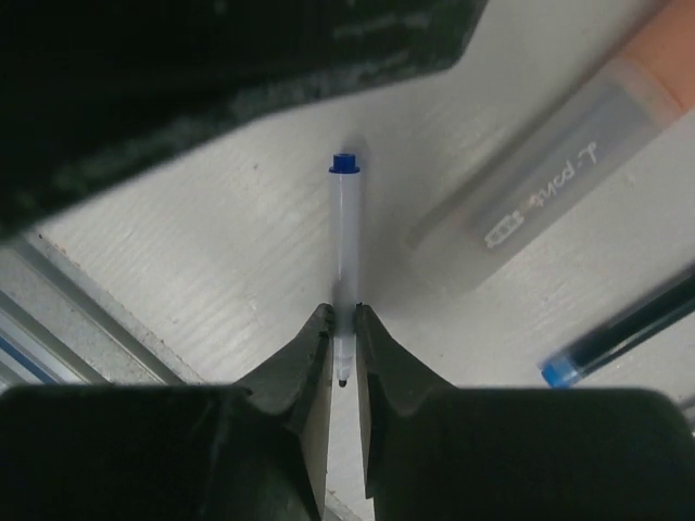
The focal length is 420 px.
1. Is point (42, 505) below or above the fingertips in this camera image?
Below
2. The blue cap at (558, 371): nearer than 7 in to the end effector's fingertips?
Yes
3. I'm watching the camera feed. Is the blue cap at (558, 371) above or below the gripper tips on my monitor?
Below
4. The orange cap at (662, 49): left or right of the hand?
right
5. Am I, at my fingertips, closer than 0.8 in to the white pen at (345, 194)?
No
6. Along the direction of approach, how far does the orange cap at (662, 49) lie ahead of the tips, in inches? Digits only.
0.9
